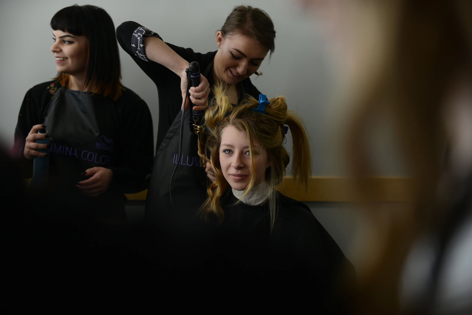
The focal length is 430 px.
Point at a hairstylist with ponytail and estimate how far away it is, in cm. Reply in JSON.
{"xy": [171, 75], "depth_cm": 139.3}
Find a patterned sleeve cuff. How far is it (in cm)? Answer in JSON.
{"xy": [140, 42], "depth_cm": 134.0}
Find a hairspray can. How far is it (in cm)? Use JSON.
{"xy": [41, 164], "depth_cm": 134.6}
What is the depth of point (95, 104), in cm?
155.2
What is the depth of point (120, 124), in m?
1.570
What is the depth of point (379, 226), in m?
0.595
